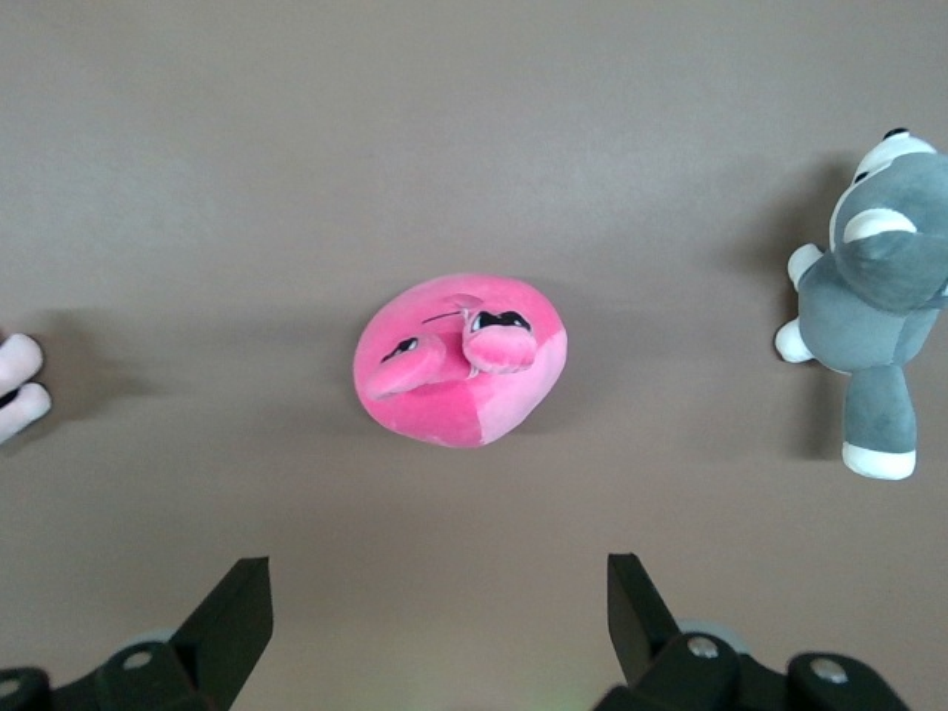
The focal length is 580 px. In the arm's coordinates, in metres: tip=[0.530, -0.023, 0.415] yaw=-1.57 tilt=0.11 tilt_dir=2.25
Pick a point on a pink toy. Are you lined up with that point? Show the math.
Pink toy: pixel (462, 354)
Spot straight below the gripper: (489, 372)
Offset right in the picture ≈ -0.019 m
Offset up in the picture ≈ 0.014 m
Picture right, in the arm's axes = (cos(yaw), sin(yaw)) = (cos(-1.57), sin(-1.57)) = (0.001, -1.000)
Picture up, in the arm's axes = (-sin(yaw), cos(yaw)) = (1.000, 0.001)
Move = offset right × picture right + offset up × picture up = -0.019 × (0.001, -1.000) + 0.014 × (1.000, 0.001) = (0.014, 0.019) m
Goal = tip + move = (0.530, -0.023) + (0.014, 0.019) = (0.544, -0.004) m
Distance to move = √(0.014² + 0.019²) = 0.024 m
Lined up (within 0.02 m)? 0.024 ≥ 0.02, so no
